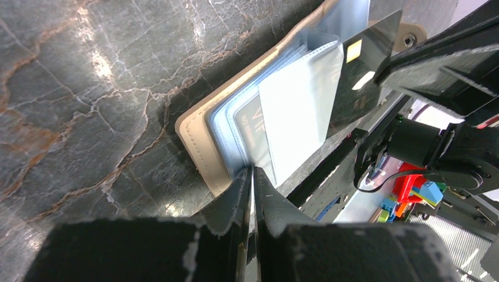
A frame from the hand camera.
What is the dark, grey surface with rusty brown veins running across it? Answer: It looks like a stone or marble-patterned tabletop or counter.
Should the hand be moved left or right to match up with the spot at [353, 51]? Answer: Right.
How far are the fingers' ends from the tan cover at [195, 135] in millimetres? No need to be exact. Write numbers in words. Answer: Fifty-two millimetres.
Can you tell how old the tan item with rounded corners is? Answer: No, I can't tell its age from a photo.
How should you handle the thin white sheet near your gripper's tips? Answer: Pinch it gently, without creasing it.
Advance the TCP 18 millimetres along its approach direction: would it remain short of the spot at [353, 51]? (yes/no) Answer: Yes.
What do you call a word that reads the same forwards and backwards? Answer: A word that reads the same in both directions is called a palindrome.
